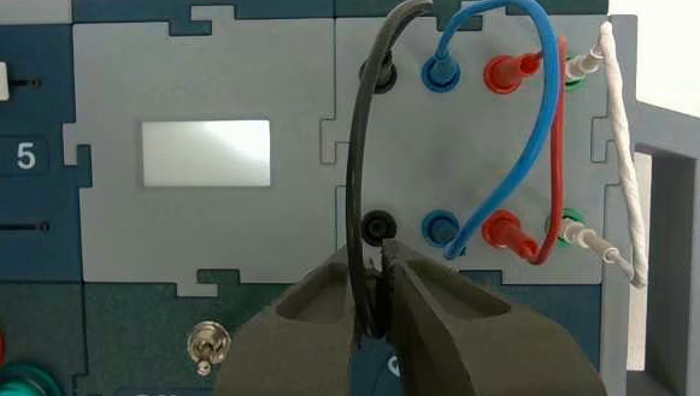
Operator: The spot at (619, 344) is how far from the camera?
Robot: 19.8cm
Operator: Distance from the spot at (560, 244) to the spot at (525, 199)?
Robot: 2.2cm
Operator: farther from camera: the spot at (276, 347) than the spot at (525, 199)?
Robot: no
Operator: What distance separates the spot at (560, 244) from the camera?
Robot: 19.3cm
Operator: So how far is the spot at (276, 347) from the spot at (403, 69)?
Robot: 13.2cm
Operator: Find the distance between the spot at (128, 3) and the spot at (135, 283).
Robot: 10.8cm
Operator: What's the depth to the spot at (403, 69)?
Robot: 18.7cm
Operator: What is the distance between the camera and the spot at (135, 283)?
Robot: 20.1cm
